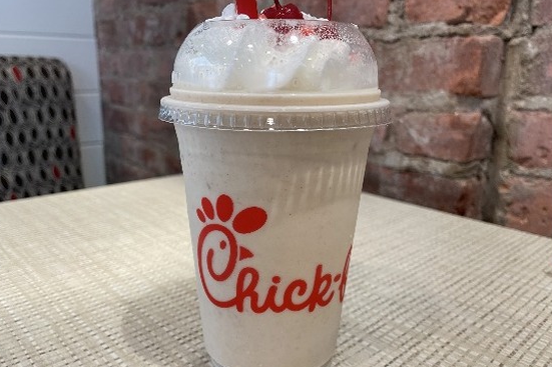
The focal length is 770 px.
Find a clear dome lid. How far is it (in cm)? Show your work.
Location: (276, 77)
Edge pixels: (173, 77), (376, 77)
Size in pixels = 376 - 173 = 203 px
Physical size ≈ 9.1 cm
Distance from the camera = focal length × physical size / size in pixels = 770 × 9.1 / 203 = 34.5 cm
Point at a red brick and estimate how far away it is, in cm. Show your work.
Location: (442, 65)
Edge pixels: (380, 66), (500, 65)
Size in pixels = √((500 - 380)² + (66 - 65)²) = 120 px
Physical size ≈ 10.6 cm
Distance from the camera = focal length × physical size / size in pixels = 770 × 10.6 / 120 = 68.0 cm
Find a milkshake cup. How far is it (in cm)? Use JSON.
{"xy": [273, 187], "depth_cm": 35.5}
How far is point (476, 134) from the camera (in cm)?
66.9
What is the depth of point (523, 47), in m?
0.636
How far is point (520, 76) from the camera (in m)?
0.645
